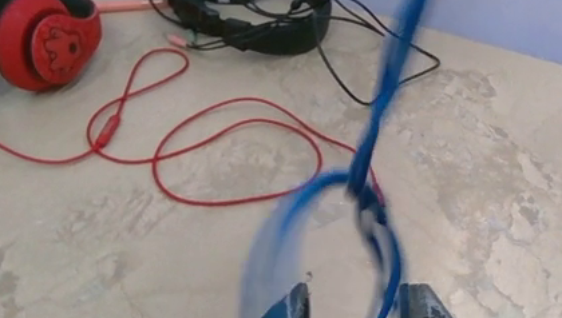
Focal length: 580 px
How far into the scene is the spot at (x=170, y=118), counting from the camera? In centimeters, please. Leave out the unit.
55.8
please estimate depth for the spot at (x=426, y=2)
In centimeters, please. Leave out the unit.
71.0
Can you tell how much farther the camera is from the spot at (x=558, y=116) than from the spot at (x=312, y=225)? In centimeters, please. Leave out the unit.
11.3
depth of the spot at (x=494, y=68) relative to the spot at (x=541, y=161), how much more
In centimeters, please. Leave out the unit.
12.8
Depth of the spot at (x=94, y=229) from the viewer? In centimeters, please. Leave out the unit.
45.1
